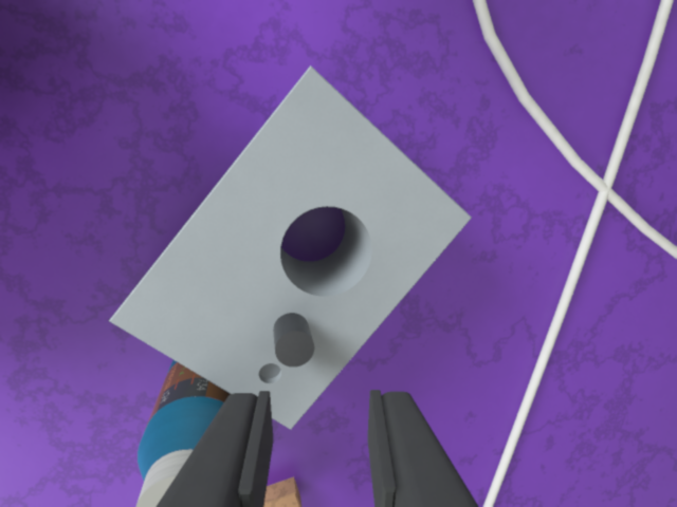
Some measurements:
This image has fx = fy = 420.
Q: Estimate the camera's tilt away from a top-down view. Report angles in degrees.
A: Roughly 18°.
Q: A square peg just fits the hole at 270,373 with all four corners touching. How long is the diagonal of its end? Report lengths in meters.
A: Roughly 0.010 m.
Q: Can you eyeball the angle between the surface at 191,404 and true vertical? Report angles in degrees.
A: Roughly 0°.
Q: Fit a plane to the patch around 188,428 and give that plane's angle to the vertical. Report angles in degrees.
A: Roughly 25°.
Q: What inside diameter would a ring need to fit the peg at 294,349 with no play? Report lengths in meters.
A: Roughly 0.015 m.
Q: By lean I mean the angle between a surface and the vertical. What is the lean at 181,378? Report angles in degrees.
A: Roughly 0°.
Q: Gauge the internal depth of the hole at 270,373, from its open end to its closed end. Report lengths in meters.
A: Roughly 0.004 m.
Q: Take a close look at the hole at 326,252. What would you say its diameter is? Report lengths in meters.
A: Roughly 0.038 m.
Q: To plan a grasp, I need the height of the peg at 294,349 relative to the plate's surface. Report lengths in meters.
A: Roughly 0.018 m.
